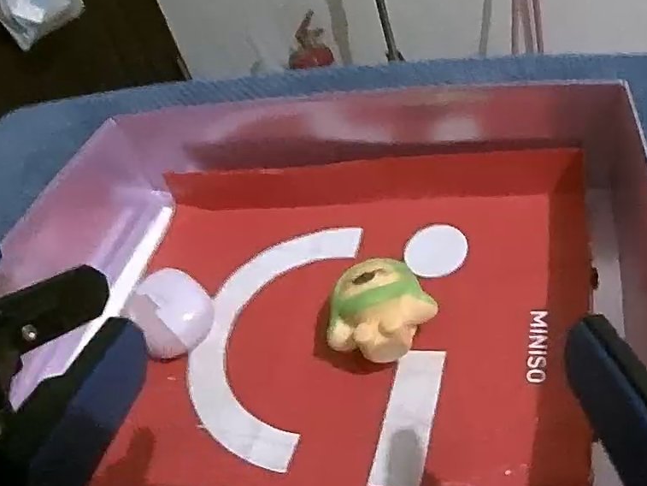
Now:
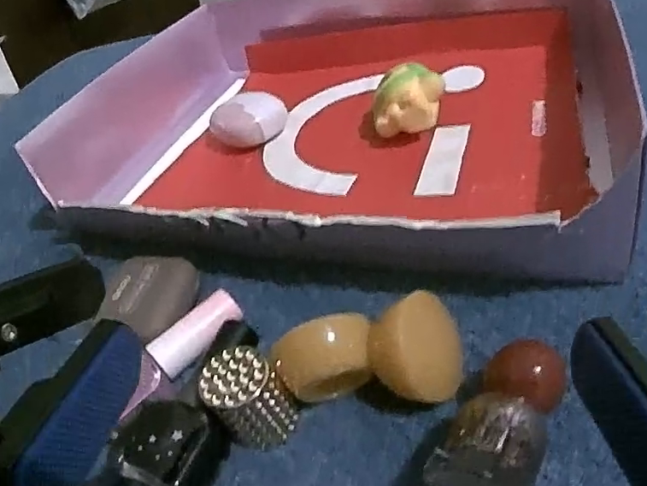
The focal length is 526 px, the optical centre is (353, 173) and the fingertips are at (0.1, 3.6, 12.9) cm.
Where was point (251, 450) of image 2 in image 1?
out of view
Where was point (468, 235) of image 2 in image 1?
out of view
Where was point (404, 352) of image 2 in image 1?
out of view
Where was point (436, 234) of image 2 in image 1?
out of view
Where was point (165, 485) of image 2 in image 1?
out of view
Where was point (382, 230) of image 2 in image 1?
out of view
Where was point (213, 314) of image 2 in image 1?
out of view
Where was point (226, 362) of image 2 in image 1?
out of view
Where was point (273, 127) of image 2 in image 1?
[196, 330]
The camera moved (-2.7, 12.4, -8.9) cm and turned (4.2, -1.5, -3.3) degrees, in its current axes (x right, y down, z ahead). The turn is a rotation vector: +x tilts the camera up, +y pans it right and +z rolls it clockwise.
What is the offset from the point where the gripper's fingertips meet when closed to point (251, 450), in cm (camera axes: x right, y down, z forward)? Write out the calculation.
In image 1: out of view, so can't triangulate
Depth ~ 16.4 cm
Right of the camera ~ -3.6 cm
Down from the camera ~ 9.8 cm
From the fingertips = (right, down, depth) - fingertips = (-3.6, 9.8, 16.4) - (0.1, 3.6, 12.9) = (-3.7, 6.2, 3.5) cm
Would closing now pinch that exact spot? no
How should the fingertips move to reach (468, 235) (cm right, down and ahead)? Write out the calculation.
In image 1: out of view, so can't triangulate
Depth ~ 18.1 cm
Right of the camera ~ 4.1 cm
Down from the camera ~ 2.2 cm
From the fingertips = (right, down, depth) - fingertips = (4.1, 2.2, 18.1) - (0.1, 3.6, 12.9) = (4.0, -1.4, 5.2) cm
Would closing now pinch that exact spot? no
